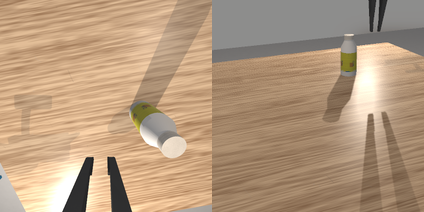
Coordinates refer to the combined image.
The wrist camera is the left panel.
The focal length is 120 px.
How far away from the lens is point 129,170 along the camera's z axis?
0.313 metres

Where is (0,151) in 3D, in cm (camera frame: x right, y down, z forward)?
(-23.9, 10.4, 28.2)

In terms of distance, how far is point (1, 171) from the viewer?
4.598 feet

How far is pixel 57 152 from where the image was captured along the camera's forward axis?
0.947 ft

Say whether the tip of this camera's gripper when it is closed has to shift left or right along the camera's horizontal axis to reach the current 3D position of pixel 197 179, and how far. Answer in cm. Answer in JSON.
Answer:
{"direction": "right", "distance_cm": 25.0}

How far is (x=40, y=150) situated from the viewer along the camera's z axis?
286mm

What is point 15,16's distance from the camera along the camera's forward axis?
209 millimetres

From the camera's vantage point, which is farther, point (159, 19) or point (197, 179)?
point (197, 179)

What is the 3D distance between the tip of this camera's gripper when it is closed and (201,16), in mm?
293

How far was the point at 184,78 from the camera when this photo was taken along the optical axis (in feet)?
0.826

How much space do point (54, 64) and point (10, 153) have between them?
0.749 ft

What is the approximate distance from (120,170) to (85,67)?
0.849ft

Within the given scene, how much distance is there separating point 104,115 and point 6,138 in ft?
0.733

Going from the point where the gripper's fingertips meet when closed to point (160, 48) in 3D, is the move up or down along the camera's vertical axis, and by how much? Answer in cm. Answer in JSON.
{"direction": "up", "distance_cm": 16.9}

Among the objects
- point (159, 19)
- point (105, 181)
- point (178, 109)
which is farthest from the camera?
point (105, 181)

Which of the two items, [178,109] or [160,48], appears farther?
[178,109]

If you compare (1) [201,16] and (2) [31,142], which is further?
(2) [31,142]

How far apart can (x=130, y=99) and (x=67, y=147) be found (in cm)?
17.8

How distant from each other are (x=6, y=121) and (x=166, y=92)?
340mm

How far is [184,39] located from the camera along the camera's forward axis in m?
0.230

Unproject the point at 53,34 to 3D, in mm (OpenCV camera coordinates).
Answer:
(-92, -126, 219)

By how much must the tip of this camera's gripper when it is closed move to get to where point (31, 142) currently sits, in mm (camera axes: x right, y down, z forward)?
(-162, 22, 135)

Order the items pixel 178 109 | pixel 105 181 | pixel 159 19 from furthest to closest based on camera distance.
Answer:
1. pixel 105 181
2. pixel 178 109
3. pixel 159 19

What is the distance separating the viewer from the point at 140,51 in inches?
9.19

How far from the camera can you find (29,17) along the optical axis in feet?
0.690

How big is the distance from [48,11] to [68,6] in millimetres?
36

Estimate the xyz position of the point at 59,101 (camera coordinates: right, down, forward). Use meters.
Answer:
(-0.095, -0.008, 0.255)
